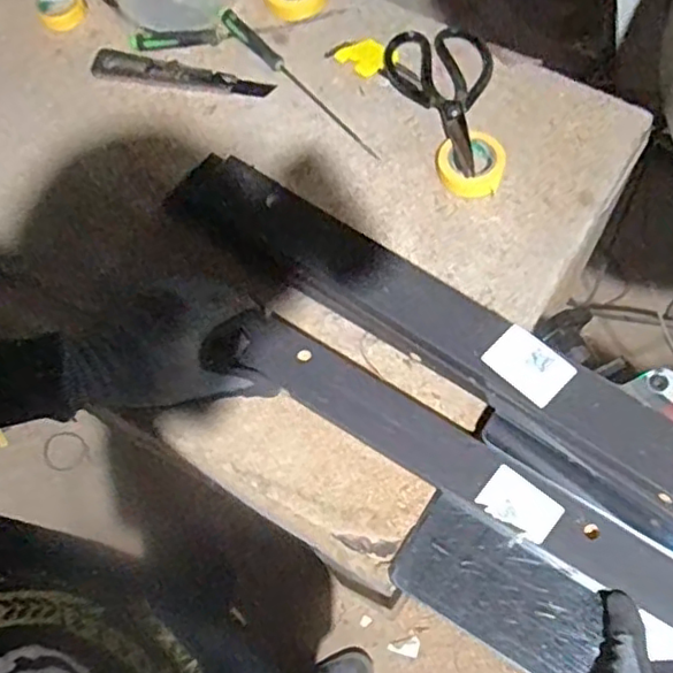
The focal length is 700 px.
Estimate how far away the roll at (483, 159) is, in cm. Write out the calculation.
Edges: (435, 165), (506, 165)
Real size across the line of sight ≈ 6.7 cm
Apparent size = 506 - 435 = 71 px
Distance = focal length * real size / apparent size = 700 * 6.7 / 71 = 66.1 cm
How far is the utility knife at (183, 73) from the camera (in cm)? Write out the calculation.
Edges: (92, 61), (275, 88)
Real size across the line of sight ≈ 18.7 cm
Apparent size = sqrt((275 - 92)^2 + (88 - 61)^2) = 185 px
Distance = focal length * real size / apparent size = 700 * 18.7 / 185 = 70.8 cm
